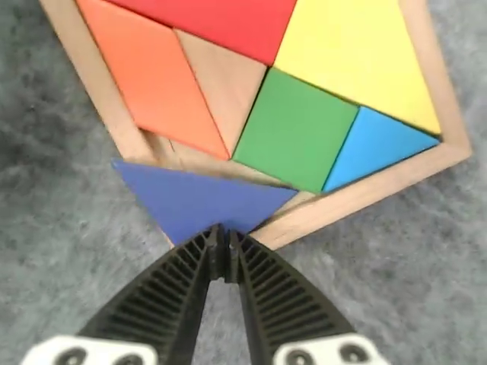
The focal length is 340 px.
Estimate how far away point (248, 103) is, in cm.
12.1
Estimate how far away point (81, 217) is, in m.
0.131
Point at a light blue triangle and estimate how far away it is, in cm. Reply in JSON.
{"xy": [379, 141], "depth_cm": 12.7}
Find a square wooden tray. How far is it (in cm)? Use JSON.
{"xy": [310, 212], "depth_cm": 13.0}
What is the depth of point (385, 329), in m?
0.149
